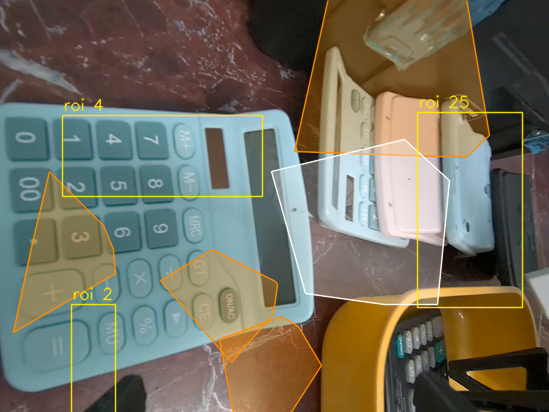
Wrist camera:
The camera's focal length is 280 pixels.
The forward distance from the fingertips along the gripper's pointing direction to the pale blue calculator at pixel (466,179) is 7.0 inches.
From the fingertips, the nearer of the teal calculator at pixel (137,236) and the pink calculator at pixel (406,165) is the teal calculator.
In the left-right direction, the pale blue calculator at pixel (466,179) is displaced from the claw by 6.5 inches to the right.
